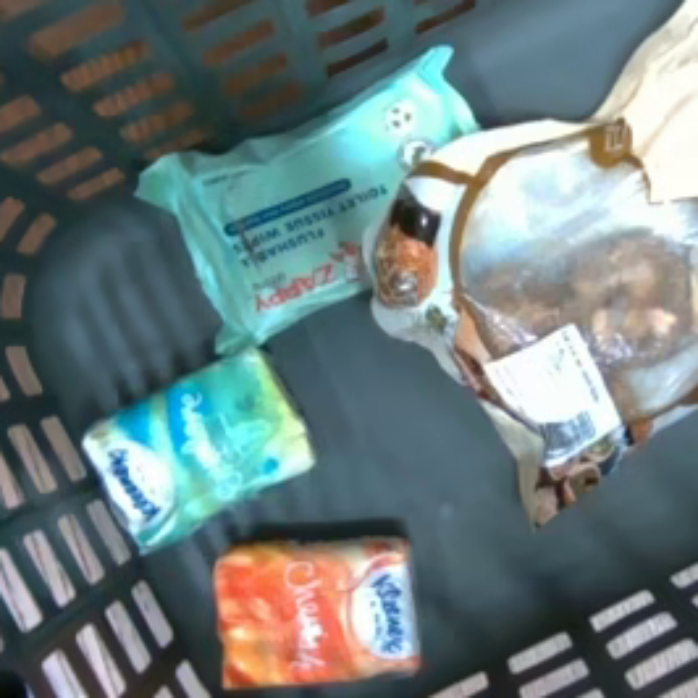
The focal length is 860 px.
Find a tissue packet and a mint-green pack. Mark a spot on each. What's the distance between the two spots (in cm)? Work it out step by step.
Tissue packet: pixel (205, 444), depth ≈ 31.2 cm
Mint-green pack: pixel (282, 200), depth ≈ 31.1 cm
Difference in the image plane ≈ 9.3 cm
Depth difference = 31.2 - 31.1 = 0.1 cm
Distance = sqrt(difference in the image plane^2 + depth difference^2) = sqrt(9.3^2 + 0.1^2) = 9.3 cm
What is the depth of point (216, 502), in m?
0.316
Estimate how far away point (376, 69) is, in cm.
32.6
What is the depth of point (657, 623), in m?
0.314
